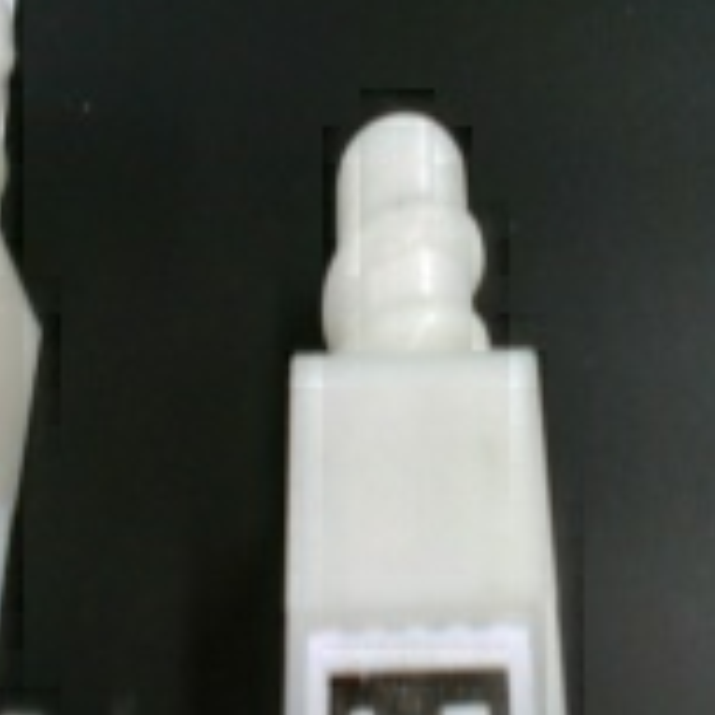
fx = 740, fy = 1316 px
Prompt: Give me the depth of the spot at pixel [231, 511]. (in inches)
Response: 4.6 inches

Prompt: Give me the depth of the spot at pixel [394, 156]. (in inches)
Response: 4.3 inches

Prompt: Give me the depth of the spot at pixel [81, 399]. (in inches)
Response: 4.8 inches

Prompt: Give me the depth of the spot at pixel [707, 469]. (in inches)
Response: 4.6 inches

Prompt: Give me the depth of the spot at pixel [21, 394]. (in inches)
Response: 4.6 inches

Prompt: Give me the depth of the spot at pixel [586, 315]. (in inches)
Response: 5.0 inches

